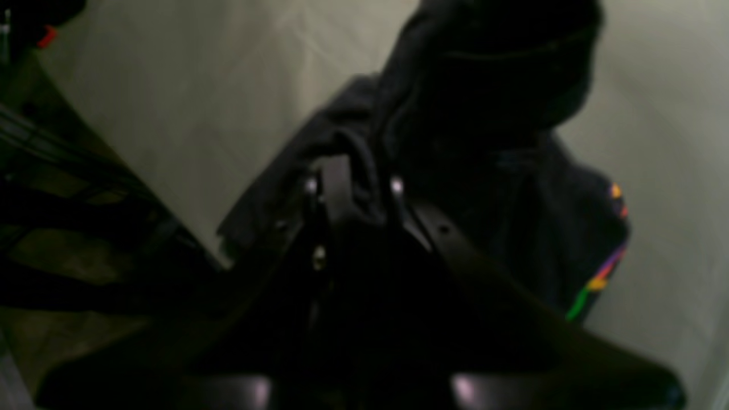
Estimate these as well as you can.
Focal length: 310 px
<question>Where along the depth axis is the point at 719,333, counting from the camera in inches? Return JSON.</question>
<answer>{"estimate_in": 7.6}</answer>
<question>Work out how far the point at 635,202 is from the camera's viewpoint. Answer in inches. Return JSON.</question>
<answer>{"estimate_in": 8.8}</answer>
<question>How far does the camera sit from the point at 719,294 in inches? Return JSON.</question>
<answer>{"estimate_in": 7.9}</answer>
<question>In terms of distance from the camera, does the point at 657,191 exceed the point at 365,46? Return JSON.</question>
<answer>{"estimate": false}</answer>
